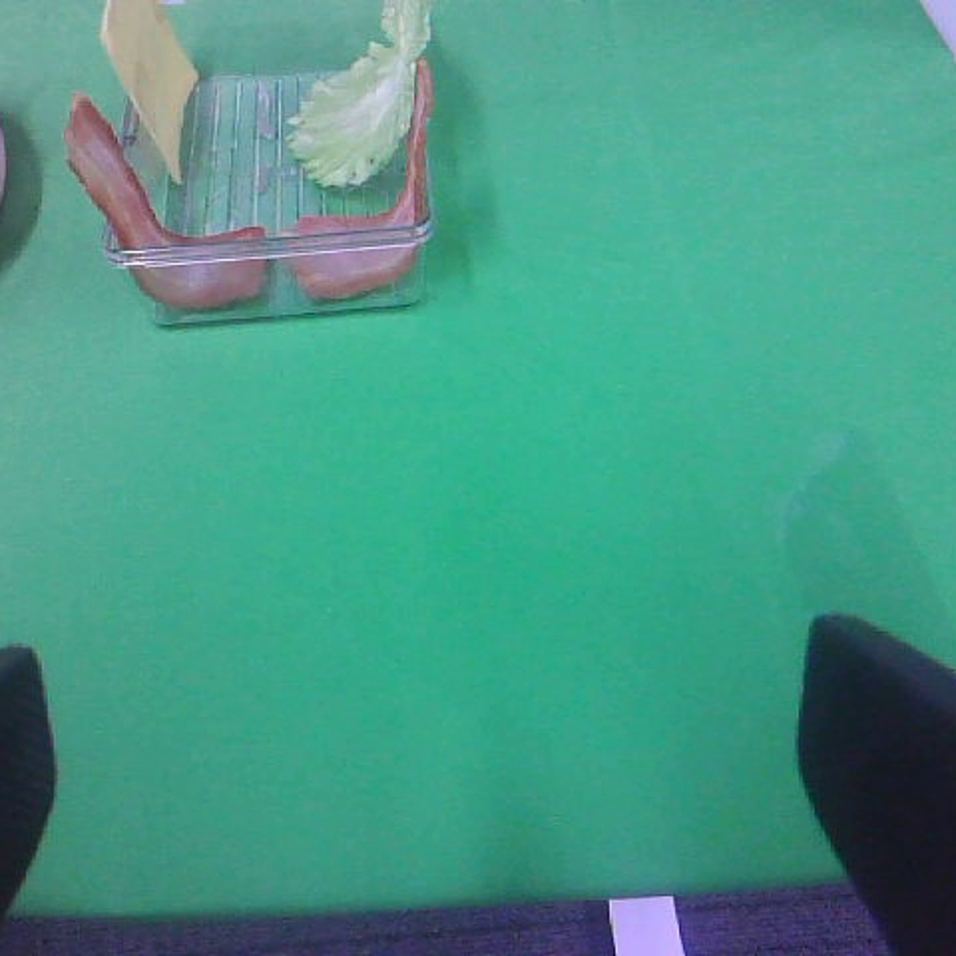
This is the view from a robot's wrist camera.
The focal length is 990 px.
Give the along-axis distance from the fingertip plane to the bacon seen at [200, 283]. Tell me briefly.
31.4 cm more.

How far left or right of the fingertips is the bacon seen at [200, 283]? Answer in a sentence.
It comes to 8.2 cm to the left.

